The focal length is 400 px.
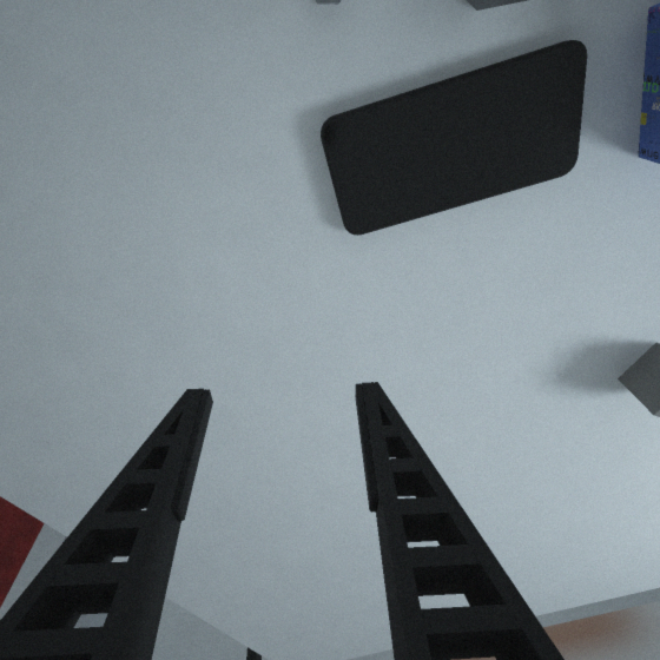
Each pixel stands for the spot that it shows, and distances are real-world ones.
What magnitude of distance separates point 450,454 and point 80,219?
1.337ft

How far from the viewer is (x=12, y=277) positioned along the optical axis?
283 millimetres

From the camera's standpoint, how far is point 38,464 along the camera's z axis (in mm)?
400

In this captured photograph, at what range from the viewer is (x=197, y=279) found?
296 mm

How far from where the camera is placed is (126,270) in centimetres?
28.7

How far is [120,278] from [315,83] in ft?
0.618

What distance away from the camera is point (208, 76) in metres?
0.224

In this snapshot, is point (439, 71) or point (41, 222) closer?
point (439, 71)

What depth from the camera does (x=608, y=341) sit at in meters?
0.363

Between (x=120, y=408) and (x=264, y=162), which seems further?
(x=120, y=408)

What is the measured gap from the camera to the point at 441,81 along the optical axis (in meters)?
0.229

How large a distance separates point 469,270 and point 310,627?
2.308 ft

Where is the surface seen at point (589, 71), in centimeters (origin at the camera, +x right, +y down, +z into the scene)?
(15.5, -15.4, 23.7)

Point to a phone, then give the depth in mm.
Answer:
(457, 139), 246 mm

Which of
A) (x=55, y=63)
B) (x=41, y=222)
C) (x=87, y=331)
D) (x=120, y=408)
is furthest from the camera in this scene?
(x=120, y=408)

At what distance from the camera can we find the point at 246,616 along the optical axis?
0.652 m

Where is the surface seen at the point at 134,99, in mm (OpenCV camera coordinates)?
(-111, -132, 228)

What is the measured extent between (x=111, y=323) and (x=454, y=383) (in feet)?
0.993
